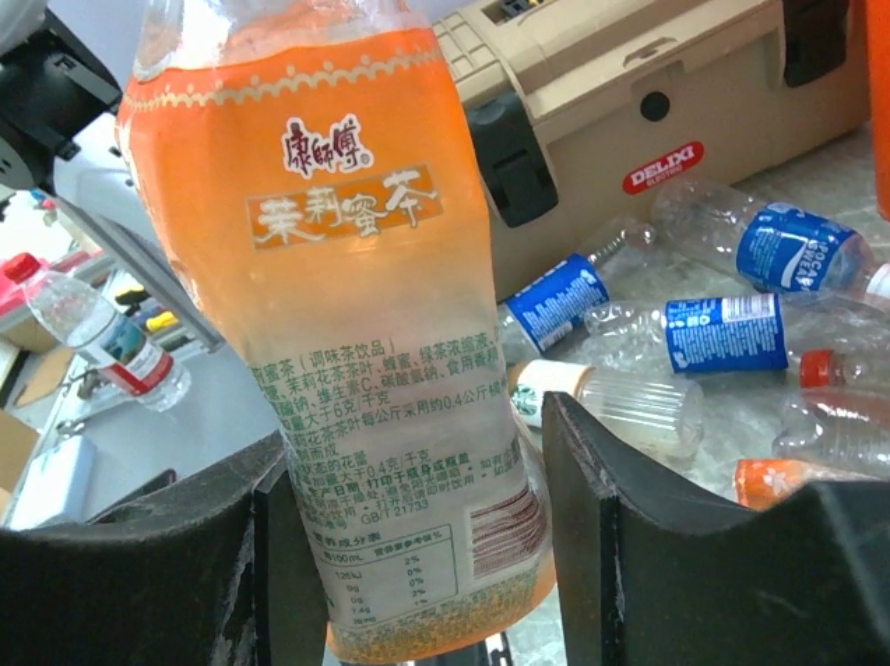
The real-world width of the bottle near (71, 309) is close to 2.4 inches.
Based on the photo, the length of the bottle near (71, 309) is estimated at 8.9 inches.
The estimated depth of the bottle near (71, 309) from the camera is 25.2 inches.
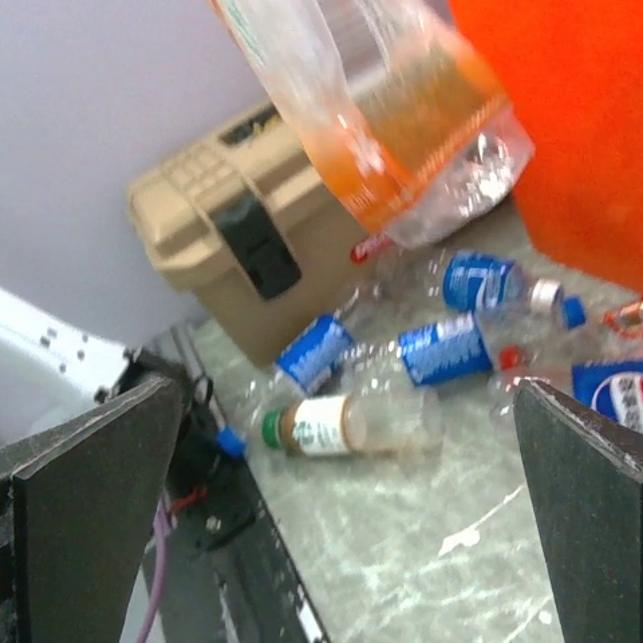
The estimated depth of the bottle near (336, 425) from the camera is 20.5 inches.
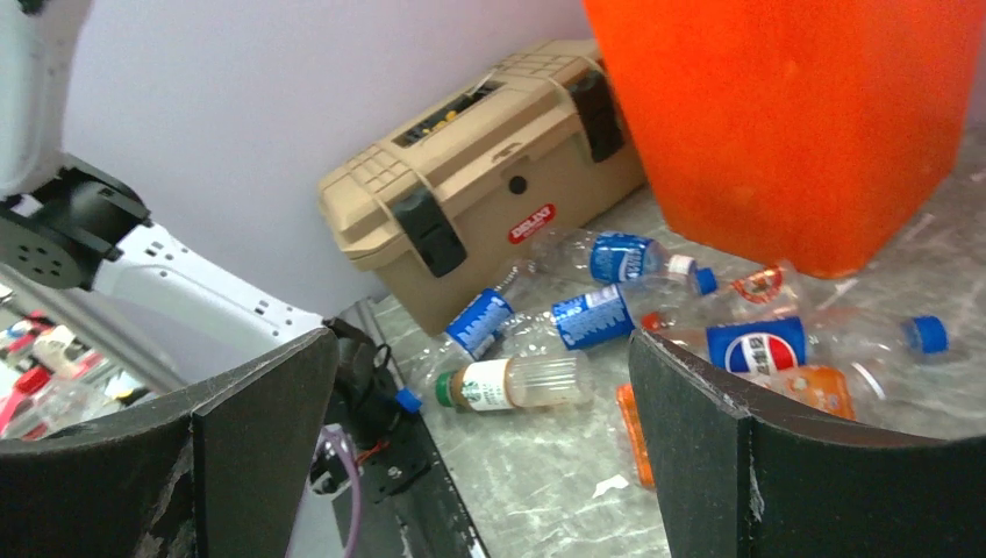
The estimated depth of the bottle near (545, 380) from the camera is 19.6 inches.
